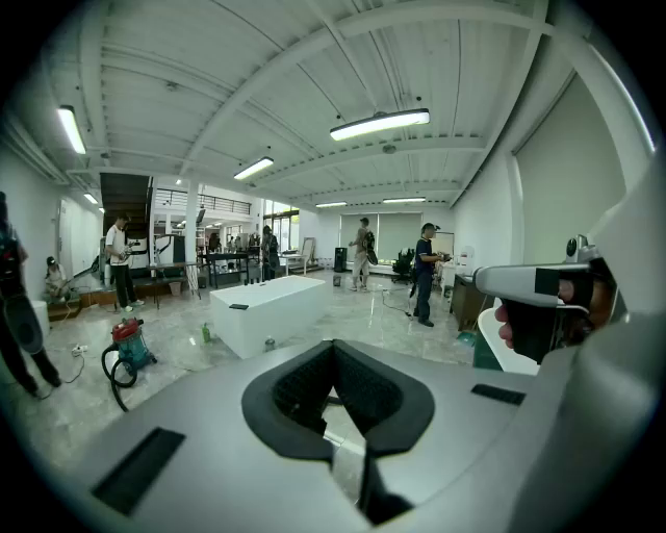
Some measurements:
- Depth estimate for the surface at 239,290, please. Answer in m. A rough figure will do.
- 1.7 meters
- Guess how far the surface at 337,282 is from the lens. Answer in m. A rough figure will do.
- 4.2 meters
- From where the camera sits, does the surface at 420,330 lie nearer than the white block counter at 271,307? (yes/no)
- no
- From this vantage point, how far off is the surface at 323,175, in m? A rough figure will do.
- 3.4 meters
